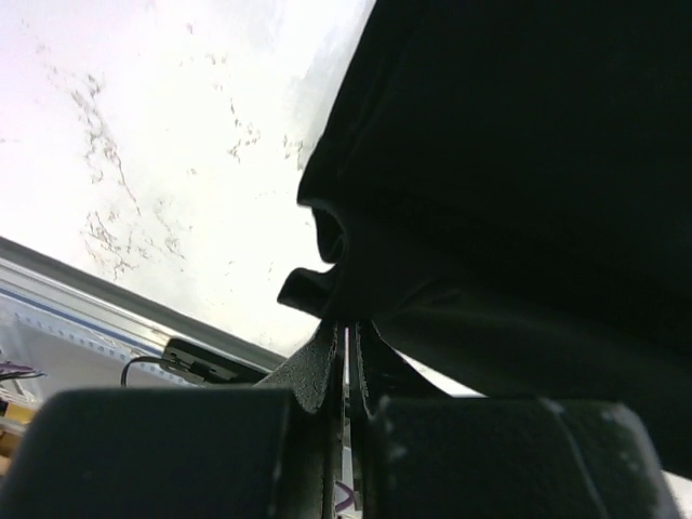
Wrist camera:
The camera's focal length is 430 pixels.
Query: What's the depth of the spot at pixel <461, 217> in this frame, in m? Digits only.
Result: 0.204
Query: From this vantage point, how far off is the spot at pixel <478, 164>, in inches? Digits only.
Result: 7.2
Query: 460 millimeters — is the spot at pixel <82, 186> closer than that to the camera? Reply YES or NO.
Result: YES
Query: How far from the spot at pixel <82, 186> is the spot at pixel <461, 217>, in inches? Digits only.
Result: 8.8
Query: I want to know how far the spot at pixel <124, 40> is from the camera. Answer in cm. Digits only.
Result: 17.7
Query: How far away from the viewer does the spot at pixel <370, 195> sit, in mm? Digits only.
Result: 197
